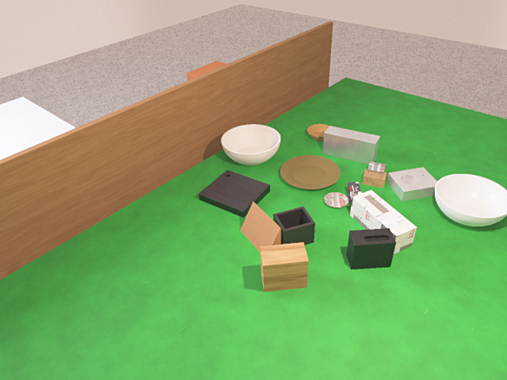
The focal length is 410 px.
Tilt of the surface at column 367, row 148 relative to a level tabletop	90 degrees
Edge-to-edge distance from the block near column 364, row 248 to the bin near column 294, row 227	8 cm
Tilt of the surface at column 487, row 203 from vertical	46 degrees
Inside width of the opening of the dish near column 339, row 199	6 cm
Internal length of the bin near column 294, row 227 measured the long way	6 cm
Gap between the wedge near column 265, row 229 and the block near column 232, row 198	3 cm
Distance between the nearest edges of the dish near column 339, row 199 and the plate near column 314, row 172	2 cm
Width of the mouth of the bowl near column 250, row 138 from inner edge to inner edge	17 cm
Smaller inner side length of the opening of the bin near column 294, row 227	5 cm
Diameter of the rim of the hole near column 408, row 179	4 cm
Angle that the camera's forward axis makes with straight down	53 degrees
